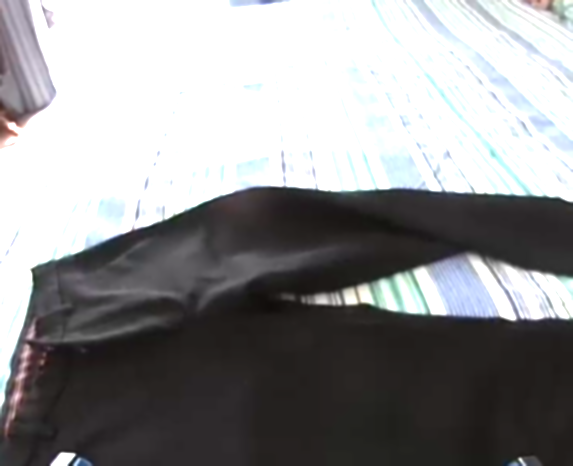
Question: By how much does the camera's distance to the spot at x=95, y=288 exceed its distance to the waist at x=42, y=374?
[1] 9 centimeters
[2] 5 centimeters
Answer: 1

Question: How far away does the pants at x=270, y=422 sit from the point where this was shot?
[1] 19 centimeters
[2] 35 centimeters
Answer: 2

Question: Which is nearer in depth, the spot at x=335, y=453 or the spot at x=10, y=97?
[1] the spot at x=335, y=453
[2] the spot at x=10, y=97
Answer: 1

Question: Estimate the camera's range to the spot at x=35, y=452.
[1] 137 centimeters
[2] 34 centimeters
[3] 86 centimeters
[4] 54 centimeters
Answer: 2

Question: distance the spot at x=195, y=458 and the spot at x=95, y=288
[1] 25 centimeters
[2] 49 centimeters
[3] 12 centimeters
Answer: 1

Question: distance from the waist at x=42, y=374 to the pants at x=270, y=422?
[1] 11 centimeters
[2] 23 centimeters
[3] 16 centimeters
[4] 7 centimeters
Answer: 2

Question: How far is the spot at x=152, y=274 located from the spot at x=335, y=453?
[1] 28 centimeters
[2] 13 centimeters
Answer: 1

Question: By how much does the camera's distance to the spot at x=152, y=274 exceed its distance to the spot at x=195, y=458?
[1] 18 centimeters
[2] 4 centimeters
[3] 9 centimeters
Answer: 1

